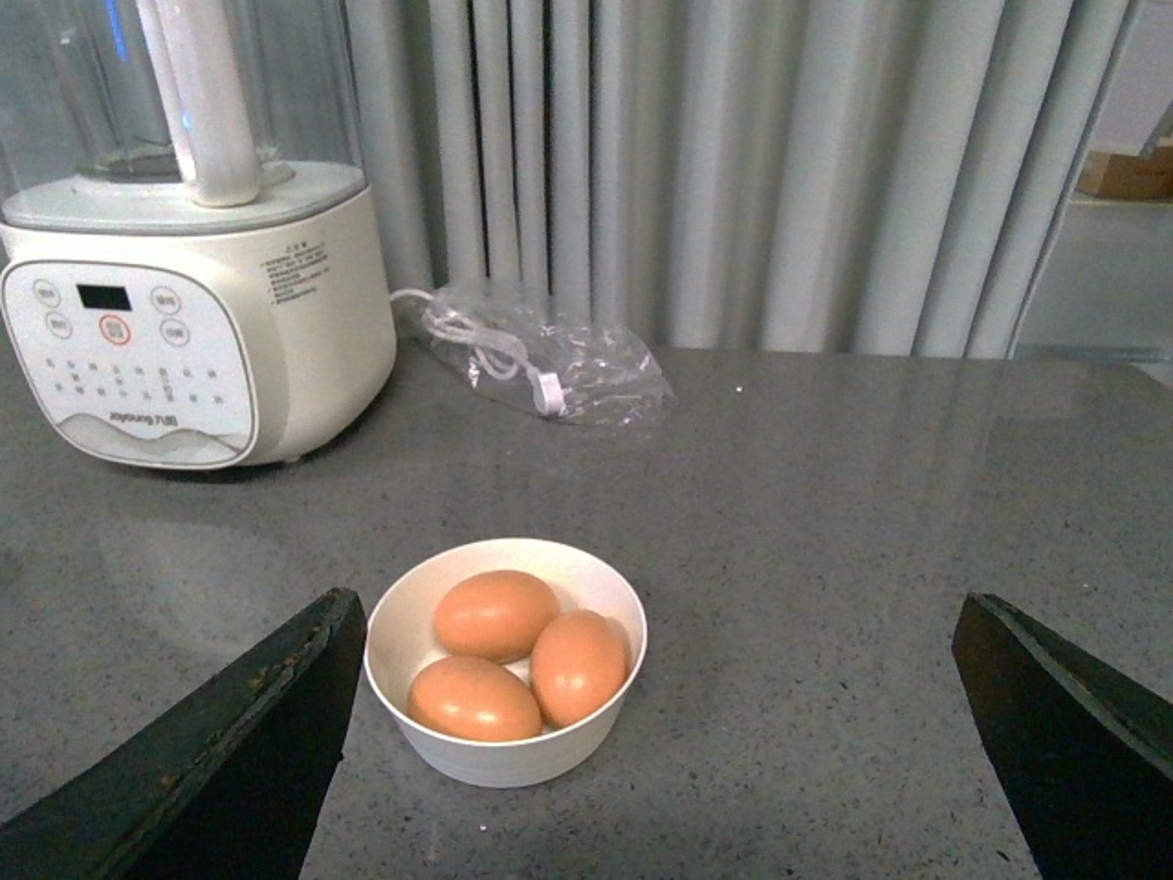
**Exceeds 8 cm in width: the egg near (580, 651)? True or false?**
False.

